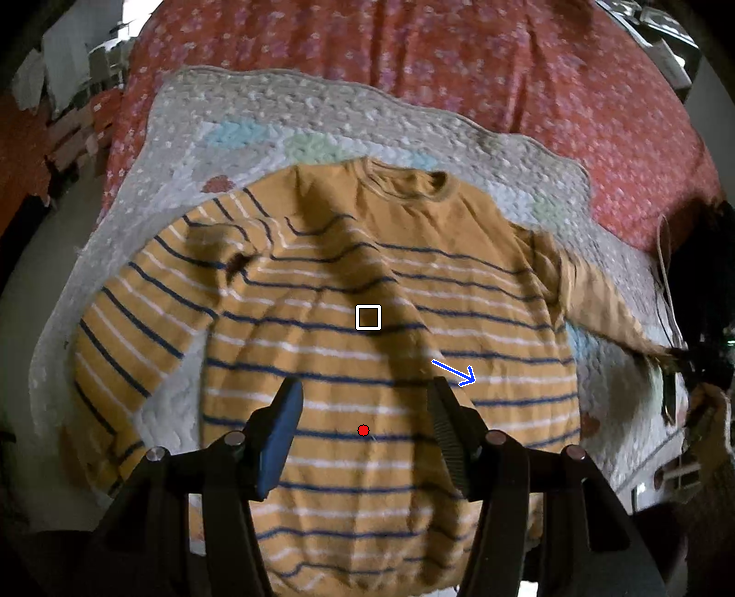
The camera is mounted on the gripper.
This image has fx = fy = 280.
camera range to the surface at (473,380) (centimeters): 20.9
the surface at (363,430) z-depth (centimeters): 17.8
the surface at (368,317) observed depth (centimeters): 21.8
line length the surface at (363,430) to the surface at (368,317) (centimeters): 8.5
